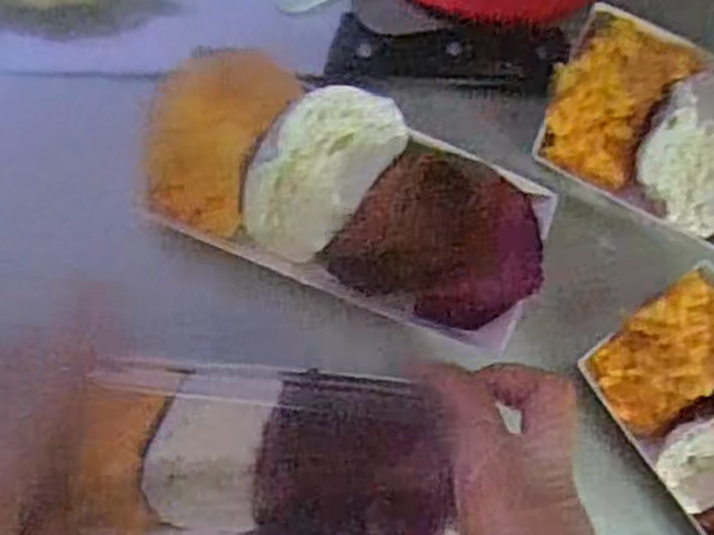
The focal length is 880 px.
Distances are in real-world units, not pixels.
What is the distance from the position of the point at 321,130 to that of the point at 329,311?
0.318 ft

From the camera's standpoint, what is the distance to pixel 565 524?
343 millimetres

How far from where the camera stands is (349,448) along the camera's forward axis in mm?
403

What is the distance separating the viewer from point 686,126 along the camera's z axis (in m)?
0.429

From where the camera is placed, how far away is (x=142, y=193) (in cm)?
40.8

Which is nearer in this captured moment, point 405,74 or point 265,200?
point 265,200

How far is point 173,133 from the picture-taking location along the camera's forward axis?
39.6 centimetres

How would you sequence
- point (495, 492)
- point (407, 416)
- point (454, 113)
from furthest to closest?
point (454, 113) → point (407, 416) → point (495, 492)

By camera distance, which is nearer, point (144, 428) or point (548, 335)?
point (144, 428)

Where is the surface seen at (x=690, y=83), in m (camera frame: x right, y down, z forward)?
(0.160, -0.088, 0.428)

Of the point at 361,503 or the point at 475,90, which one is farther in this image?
the point at 475,90

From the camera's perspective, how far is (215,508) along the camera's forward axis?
39.8cm

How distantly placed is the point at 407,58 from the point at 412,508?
0.221 metres

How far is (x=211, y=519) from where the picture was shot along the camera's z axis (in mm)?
398

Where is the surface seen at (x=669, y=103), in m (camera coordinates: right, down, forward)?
(0.151, -0.079, 0.431)

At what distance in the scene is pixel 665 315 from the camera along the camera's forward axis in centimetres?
43.6

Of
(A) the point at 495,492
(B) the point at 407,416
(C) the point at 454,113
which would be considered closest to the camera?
(A) the point at 495,492

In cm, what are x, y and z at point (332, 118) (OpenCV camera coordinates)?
(-1.2, -6.8, 40.4)

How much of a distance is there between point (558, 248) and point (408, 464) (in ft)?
0.426

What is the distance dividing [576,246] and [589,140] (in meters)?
0.053

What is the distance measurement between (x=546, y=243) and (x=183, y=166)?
18.0 cm

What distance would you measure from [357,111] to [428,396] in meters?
0.135

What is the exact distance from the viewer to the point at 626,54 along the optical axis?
428 mm
